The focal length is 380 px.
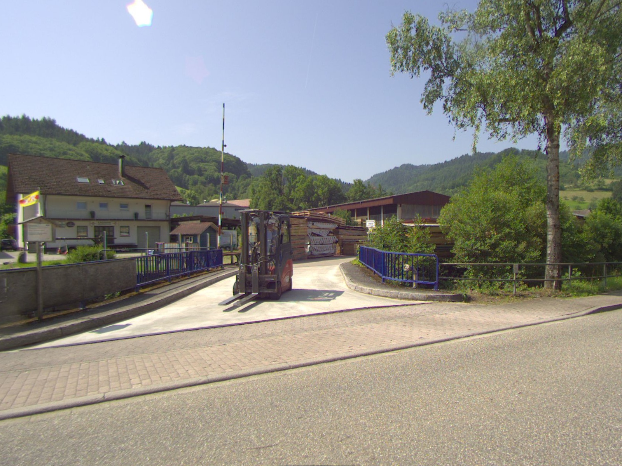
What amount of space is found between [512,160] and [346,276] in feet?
63.0

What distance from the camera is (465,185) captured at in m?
27.4

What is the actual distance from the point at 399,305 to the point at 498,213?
54.6ft

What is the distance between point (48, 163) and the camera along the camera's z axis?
155ft

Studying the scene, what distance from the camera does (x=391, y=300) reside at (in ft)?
29.6

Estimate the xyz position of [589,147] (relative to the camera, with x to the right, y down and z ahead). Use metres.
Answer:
(14.75, -4.33, 19.84)

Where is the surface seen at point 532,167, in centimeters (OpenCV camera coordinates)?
(1477, -417, 2505)

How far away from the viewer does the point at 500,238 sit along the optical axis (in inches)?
880

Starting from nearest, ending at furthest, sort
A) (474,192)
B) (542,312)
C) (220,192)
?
(542,312) < (220,192) < (474,192)

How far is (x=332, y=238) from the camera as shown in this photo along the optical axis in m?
33.1

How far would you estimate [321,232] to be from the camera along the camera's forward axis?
103 feet

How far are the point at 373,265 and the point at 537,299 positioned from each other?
510 centimetres

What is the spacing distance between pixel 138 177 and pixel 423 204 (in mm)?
49822

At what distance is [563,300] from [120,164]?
53.7 m

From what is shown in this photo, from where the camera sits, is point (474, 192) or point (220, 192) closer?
point (220, 192)

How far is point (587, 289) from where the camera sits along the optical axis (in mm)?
10539

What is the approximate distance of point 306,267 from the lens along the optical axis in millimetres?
17842

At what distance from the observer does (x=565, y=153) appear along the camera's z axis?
68.0 feet

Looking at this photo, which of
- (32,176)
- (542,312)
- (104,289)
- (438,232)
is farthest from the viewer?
(32,176)

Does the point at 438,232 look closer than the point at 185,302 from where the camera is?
No

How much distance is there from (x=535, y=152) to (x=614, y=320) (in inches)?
208

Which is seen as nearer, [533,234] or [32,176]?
[533,234]

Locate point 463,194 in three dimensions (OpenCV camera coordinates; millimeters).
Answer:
(9624, -2333, 23804)
